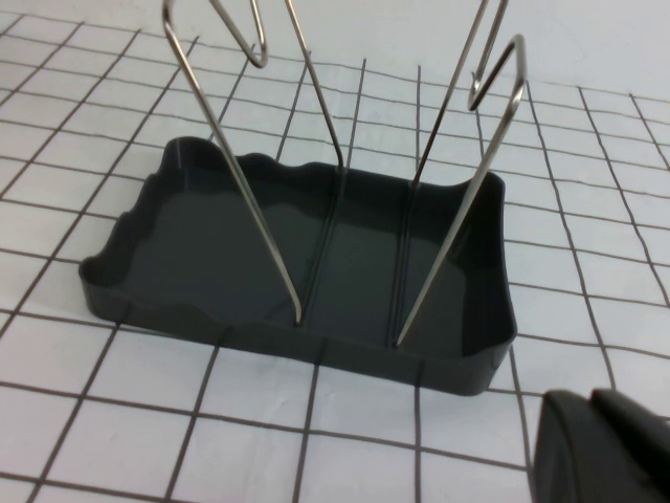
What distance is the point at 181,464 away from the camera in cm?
28.0

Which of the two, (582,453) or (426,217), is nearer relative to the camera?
(582,453)

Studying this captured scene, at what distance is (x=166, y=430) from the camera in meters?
0.29

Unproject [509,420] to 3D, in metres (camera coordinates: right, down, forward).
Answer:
(0.089, 0.078, 0.322)

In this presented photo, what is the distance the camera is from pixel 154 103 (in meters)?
0.49

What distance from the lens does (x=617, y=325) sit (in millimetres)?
386

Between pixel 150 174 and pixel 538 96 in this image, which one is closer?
pixel 150 174

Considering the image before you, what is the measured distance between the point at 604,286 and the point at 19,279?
1.144ft

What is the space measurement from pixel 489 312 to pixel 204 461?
179 millimetres

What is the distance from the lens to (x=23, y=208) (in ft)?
1.25

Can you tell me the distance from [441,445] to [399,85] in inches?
14.11

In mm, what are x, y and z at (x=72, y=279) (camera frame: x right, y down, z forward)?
(-141, 8, 347)

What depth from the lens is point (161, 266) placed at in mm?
364

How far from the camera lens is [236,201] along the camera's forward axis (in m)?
0.41

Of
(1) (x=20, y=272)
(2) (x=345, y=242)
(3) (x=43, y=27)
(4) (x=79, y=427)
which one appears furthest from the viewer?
(3) (x=43, y=27)

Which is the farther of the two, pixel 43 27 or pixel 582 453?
pixel 43 27

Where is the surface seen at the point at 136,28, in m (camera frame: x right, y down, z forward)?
(-0.174, -0.209, 0.567)

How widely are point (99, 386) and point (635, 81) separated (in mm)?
557

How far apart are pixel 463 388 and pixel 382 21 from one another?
14.27 inches

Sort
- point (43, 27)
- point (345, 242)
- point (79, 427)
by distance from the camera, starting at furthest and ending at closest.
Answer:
point (43, 27) > point (345, 242) > point (79, 427)

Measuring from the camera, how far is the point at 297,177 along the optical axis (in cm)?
42.9

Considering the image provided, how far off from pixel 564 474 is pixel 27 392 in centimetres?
26.5

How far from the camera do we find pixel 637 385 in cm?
35.4
